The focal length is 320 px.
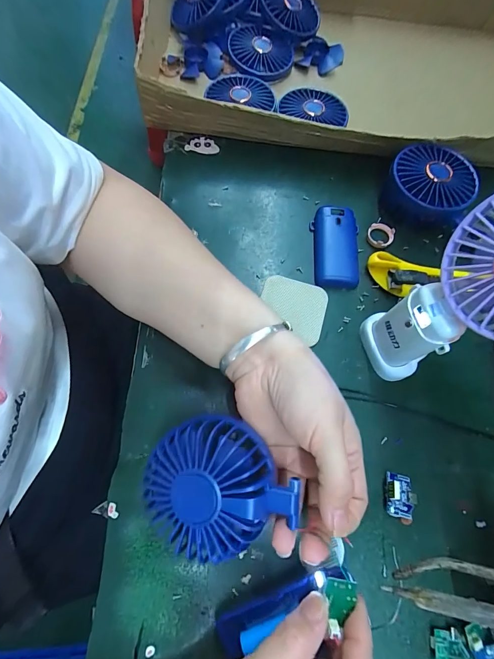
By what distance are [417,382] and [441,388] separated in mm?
23

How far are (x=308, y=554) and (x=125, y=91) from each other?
154.3cm

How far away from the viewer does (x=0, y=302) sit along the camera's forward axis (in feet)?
0.64

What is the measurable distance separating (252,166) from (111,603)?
430 mm

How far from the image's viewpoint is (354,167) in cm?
38.0

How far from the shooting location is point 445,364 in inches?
11.85

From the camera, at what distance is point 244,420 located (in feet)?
0.75

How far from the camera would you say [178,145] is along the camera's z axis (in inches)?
14.77

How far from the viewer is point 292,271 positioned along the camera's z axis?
0.33 meters

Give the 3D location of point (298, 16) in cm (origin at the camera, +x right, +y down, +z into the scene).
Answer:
(7.1, -43.0, 43.8)

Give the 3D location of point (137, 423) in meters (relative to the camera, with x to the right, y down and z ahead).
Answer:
(-0.094, 0.081, 0.274)

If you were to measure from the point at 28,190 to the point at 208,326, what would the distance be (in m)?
0.15

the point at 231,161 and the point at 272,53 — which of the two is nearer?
the point at 231,161

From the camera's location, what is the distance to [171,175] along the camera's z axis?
367 mm

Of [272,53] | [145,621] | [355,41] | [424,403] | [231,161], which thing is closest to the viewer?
[145,621]

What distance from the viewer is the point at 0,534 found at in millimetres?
277

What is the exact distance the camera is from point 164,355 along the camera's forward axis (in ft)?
0.96

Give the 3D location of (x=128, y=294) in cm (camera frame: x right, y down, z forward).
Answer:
(-9.7, -2.9, 26.1)

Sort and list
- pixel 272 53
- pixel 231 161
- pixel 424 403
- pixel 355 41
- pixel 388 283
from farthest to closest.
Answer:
pixel 355 41 → pixel 272 53 → pixel 231 161 → pixel 388 283 → pixel 424 403

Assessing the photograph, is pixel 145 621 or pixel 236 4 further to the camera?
pixel 236 4

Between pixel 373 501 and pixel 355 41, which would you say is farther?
pixel 355 41

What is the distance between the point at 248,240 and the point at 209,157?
127 mm

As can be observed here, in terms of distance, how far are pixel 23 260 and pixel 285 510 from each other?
24.1 cm
